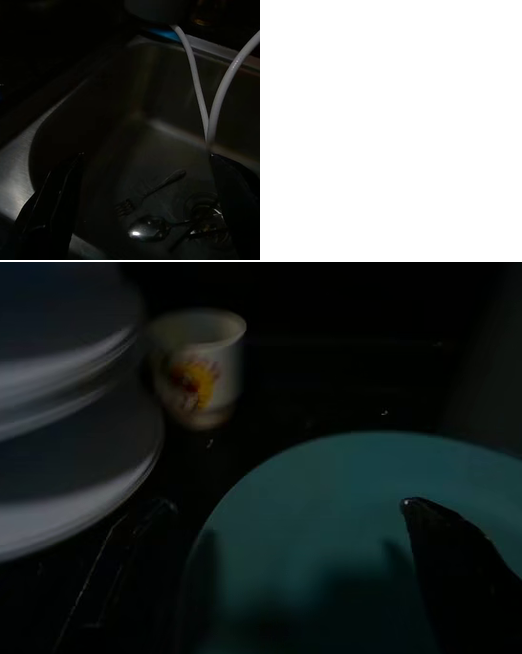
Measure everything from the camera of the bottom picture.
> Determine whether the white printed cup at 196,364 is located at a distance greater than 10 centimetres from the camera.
yep
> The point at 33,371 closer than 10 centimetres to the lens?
nope
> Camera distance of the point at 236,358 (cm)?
approximately 33.3 centimetres
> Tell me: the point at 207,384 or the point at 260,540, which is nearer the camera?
the point at 260,540
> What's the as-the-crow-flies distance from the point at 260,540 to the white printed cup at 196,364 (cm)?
approximately 19.8 centimetres
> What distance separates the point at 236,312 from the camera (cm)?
approximately 39.5 centimetres
